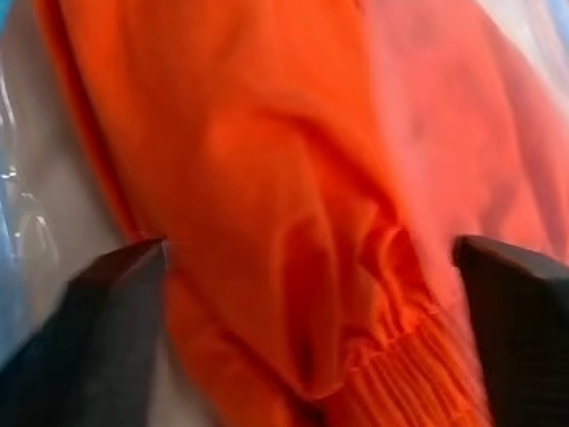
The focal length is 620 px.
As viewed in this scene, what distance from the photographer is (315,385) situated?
107 millimetres

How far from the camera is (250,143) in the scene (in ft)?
0.371

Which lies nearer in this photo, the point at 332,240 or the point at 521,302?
the point at 521,302

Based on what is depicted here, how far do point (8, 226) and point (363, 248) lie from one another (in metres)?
0.065

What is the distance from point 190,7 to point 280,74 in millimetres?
22

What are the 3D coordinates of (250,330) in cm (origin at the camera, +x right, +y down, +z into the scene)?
(-0.6, 2.1, 10.9)

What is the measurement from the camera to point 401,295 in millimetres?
116

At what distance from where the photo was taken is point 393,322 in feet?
0.370

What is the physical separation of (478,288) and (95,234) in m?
0.068

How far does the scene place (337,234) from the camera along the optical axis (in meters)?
0.115

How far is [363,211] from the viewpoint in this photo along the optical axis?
0.118m

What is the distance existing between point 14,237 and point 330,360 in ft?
0.199

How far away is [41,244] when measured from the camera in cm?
11.2

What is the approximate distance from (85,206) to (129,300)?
4.2 cm

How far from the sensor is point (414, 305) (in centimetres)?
11.6

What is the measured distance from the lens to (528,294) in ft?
0.262

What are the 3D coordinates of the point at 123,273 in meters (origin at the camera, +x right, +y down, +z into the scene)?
(-0.021, 0.008, 0.082)

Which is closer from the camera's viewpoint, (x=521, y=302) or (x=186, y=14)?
(x=521, y=302)

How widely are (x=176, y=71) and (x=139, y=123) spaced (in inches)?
0.48

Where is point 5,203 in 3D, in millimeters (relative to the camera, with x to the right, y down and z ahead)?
(-51, -2, 112)
